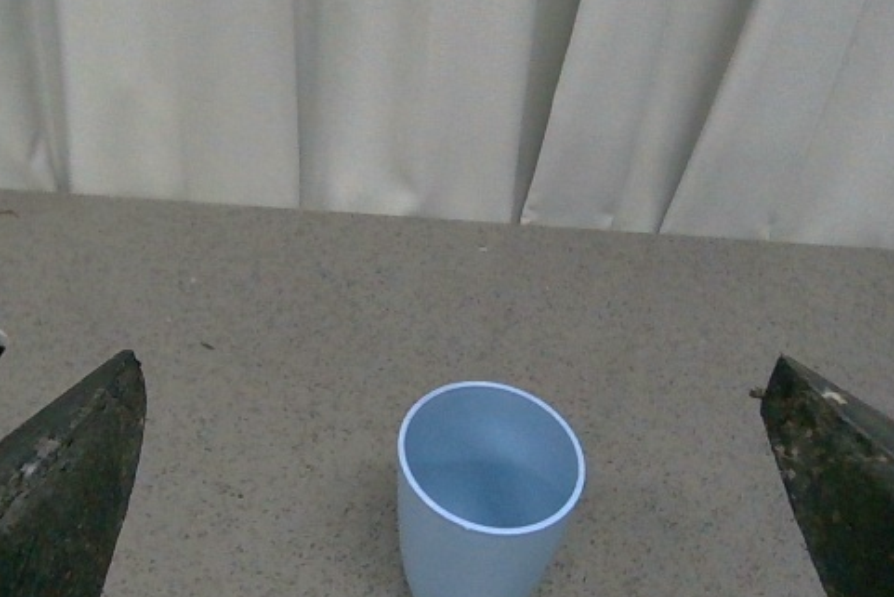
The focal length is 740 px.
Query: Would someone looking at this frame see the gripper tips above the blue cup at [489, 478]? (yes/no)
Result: yes
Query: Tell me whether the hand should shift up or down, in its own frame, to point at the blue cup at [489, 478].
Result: down
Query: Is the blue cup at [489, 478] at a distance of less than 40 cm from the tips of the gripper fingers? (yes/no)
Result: yes
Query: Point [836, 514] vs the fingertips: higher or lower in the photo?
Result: lower
